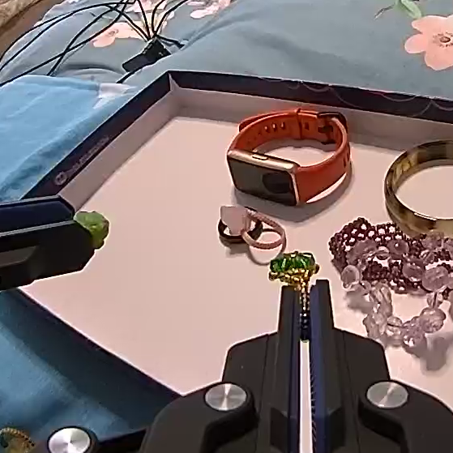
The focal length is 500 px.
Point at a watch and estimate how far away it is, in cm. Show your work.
Position in the image: (271, 177)
Edges: (228, 162), (349, 152)
Apparent size = √((349 − 228)² + (162 − 152)²) = 121 px
Real size ≈ 6.3 cm
Depth = focal length × real size ÷ apparent size = 500 × 6.3 ÷ 121 = 26.0 cm
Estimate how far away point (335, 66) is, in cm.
48.7
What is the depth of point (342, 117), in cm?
27.7
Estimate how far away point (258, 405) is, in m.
0.08
